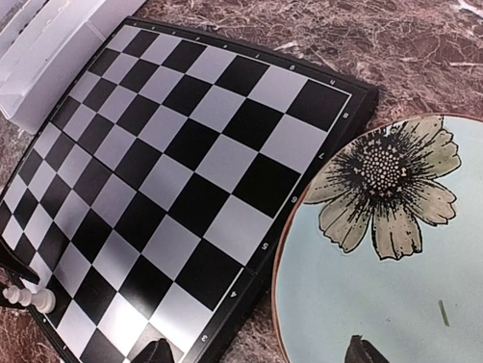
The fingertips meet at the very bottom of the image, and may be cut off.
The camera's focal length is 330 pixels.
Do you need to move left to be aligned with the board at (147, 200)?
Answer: Yes
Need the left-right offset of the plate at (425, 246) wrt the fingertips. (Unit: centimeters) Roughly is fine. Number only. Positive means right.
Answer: 9
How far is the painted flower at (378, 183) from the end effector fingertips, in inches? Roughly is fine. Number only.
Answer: 5
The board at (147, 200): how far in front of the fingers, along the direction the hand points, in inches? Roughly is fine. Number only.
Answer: 5
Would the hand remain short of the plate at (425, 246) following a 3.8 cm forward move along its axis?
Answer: Yes
